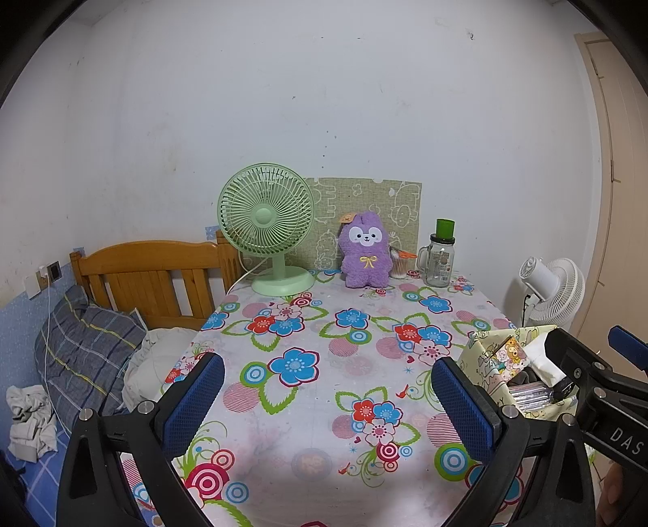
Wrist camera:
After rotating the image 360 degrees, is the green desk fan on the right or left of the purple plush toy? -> left
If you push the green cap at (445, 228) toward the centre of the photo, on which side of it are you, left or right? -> right
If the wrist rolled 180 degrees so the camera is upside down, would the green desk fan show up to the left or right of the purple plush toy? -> right
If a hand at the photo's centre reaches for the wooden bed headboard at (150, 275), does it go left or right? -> left
